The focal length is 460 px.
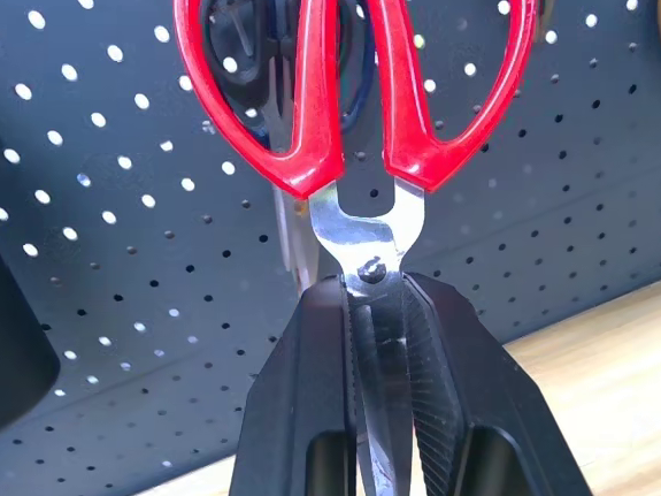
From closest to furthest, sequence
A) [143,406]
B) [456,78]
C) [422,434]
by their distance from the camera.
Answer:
[422,434] → [456,78] → [143,406]

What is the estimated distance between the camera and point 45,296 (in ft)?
0.871

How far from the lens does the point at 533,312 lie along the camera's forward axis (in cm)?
33.5

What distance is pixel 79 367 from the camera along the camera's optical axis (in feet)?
0.988

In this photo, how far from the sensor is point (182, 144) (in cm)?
23.3

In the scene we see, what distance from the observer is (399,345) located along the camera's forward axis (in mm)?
96

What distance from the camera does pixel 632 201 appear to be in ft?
0.992

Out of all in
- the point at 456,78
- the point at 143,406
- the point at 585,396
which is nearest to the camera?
the point at 456,78

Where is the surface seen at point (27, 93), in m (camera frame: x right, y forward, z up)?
(-0.142, 0.211, 0.072)

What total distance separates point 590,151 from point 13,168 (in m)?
0.324

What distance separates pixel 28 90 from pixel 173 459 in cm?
28.3

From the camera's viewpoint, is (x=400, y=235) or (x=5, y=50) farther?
(x=5, y=50)

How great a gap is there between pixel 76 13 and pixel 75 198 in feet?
0.293

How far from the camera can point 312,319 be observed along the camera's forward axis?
0.265 feet

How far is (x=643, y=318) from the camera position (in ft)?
1.039

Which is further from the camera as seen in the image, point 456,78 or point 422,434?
point 456,78

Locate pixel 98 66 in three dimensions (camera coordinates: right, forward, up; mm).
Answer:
(-108, 210, 85)

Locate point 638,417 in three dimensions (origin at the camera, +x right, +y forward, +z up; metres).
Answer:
(0.184, 0.265, -0.101)

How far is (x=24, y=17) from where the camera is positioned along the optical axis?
0.648 feet

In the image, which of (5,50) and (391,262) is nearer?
(391,262)

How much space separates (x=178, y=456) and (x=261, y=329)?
0.143 metres

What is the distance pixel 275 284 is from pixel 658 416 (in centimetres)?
24.2

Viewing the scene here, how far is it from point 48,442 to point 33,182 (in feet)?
0.696
